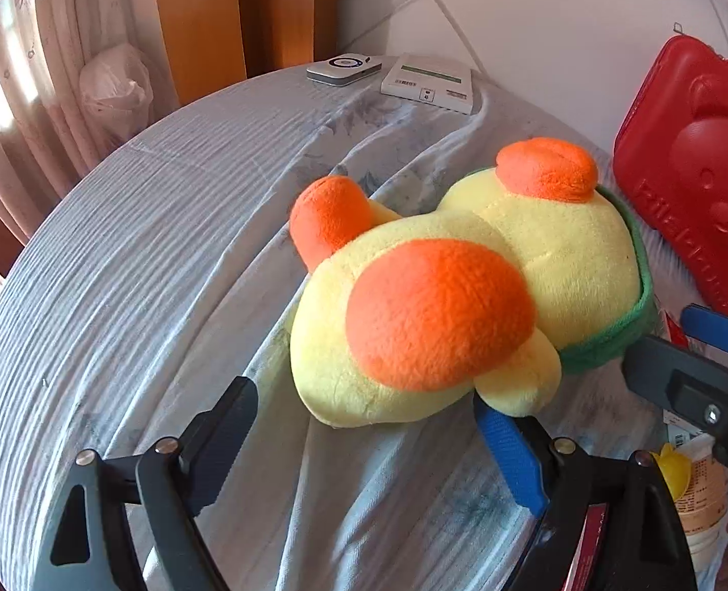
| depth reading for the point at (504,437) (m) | 0.084 |
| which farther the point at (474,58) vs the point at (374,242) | point at (474,58) |
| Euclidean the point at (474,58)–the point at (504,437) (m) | 0.481 |
